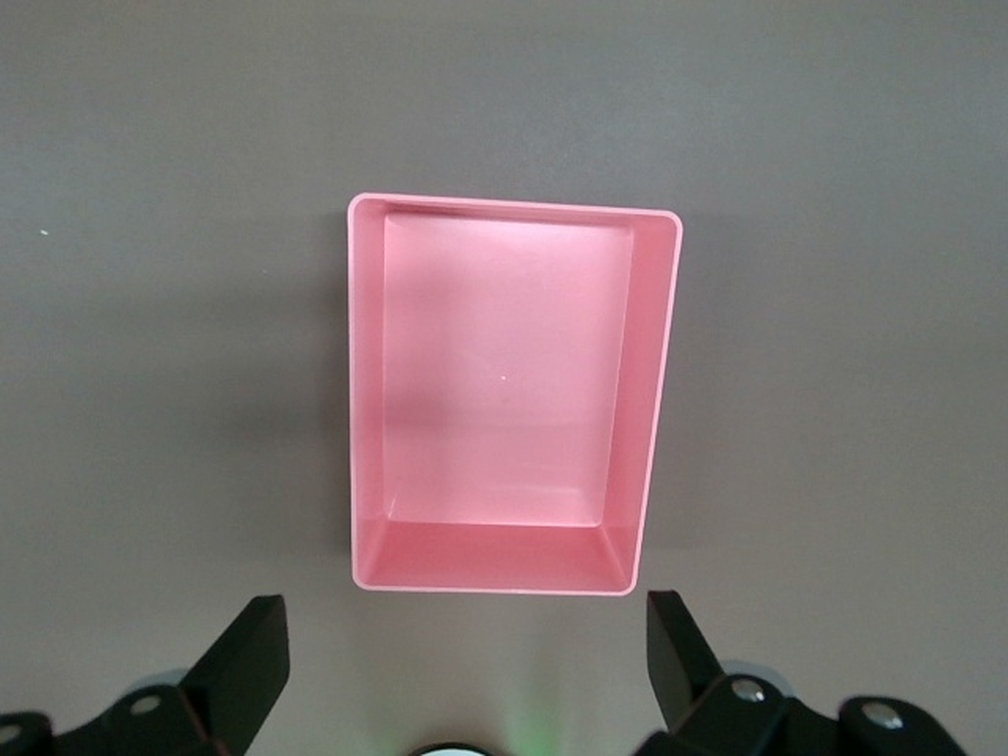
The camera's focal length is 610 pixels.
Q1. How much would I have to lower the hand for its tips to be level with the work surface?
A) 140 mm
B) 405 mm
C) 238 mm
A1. B

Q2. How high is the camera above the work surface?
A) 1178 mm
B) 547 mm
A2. B

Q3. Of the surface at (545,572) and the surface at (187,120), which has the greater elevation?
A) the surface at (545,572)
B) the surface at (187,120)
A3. A

